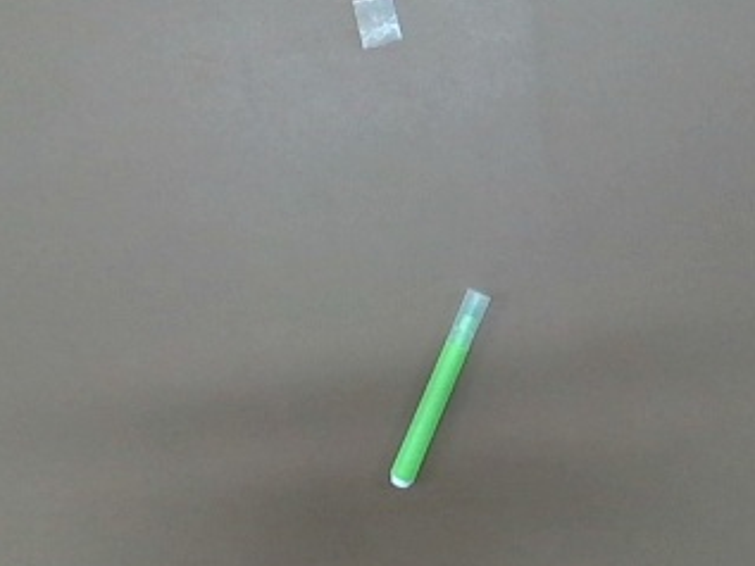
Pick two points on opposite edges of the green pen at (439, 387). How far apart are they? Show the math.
True span ≈ 13.0 cm
Endpoints: (398, 486), (479, 294)
Span in pixels = sqrt((479 - 398)^2 + (486 - 294)^2) = 208 px
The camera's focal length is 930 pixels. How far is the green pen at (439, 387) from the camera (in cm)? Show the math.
Depth = focal length * true span / span in pixels = 930 * 13.0 / 208 = 58.1 cm
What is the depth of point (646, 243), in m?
0.565
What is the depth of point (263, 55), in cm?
56.6
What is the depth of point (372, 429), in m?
0.585
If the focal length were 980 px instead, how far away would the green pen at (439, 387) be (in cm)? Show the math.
Depth = focal length * true span / span in pixels = 980 * 13.0 / 208 = 61.2 cm
